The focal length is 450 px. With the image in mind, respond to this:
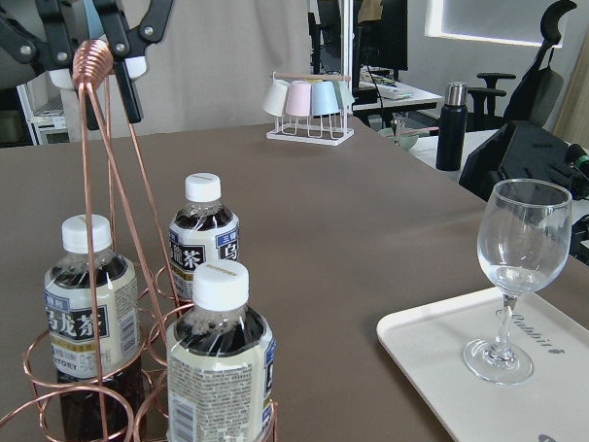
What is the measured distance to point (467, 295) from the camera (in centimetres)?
57.3

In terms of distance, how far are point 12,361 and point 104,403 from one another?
9.97 inches

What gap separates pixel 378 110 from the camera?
2214mm

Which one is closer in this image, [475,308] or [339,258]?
[475,308]

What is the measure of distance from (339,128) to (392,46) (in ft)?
3.397

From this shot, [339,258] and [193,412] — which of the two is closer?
[193,412]

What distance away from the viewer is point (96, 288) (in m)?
0.309

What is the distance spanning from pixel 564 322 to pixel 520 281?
18.3 cm

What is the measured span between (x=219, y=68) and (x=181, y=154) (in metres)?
0.895

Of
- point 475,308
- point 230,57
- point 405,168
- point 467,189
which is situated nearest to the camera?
point 475,308

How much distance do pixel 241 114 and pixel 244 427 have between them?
191.0cm

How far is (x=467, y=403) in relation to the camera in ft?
1.429

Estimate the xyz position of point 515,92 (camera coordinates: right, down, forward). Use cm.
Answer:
(132.0, -76.7, 265.9)

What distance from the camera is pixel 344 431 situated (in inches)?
16.33

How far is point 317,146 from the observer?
1239mm

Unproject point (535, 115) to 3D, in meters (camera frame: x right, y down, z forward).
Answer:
(1.383, -0.610, 2.559)

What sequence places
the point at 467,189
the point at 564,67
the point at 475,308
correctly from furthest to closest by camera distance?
1. the point at 564,67
2. the point at 467,189
3. the point at 475,308

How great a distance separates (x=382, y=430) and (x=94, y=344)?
26.3 centimetres

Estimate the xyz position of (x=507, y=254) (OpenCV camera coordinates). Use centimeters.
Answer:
(19.0, 3.0, 39.9)

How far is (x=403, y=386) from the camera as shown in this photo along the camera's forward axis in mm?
460

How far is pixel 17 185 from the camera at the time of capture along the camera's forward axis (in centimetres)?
105.1

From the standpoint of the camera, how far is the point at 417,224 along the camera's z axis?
78.4 centimetres
